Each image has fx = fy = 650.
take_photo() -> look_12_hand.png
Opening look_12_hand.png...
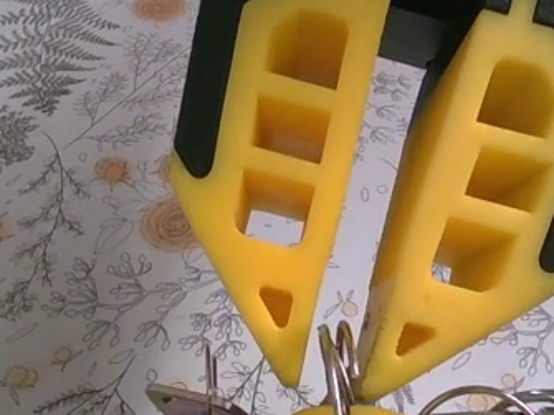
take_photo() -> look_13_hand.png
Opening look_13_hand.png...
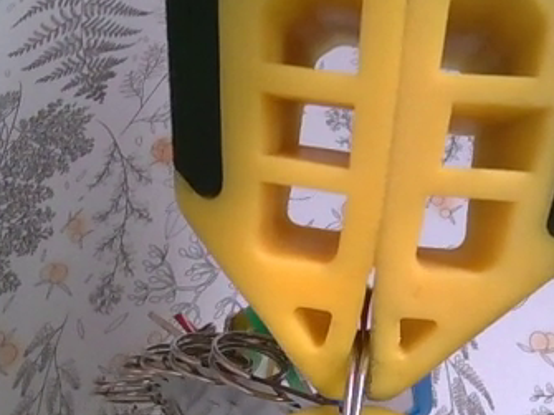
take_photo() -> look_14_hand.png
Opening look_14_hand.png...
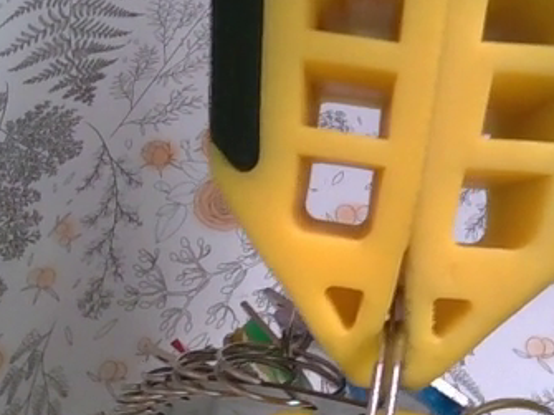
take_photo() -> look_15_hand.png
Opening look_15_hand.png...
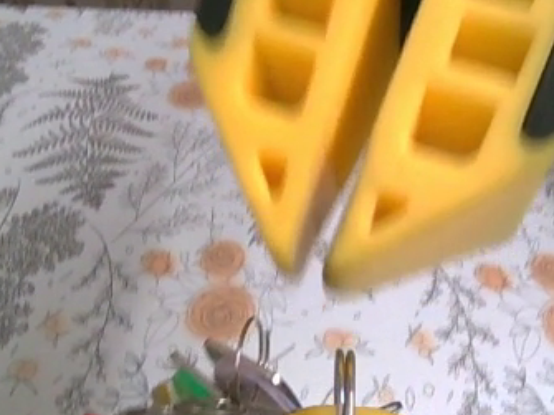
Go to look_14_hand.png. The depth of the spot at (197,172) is 37.3 cm.
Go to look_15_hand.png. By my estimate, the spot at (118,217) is 42.6 cm from the camera.
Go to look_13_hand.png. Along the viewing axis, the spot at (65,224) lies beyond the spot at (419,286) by 29.4 cm.
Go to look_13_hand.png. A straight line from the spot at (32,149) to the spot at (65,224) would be 6.4 cm long.
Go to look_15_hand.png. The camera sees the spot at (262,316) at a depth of 36.8 cm.
